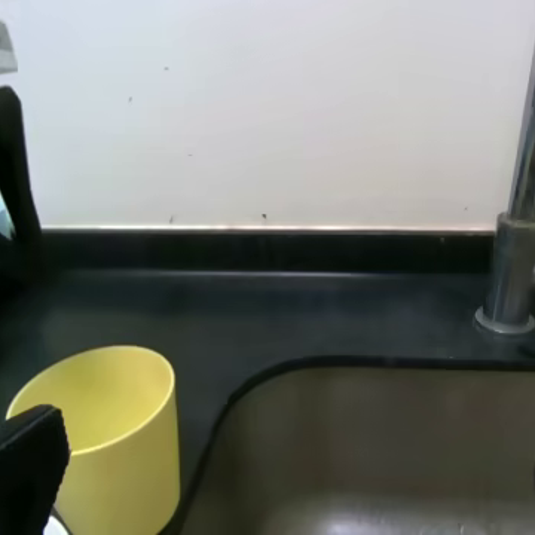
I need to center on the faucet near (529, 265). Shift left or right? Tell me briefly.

Pretty sure it's right.

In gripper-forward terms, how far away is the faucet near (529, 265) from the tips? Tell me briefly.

The faucet near (529, 265): 22.4 cm.

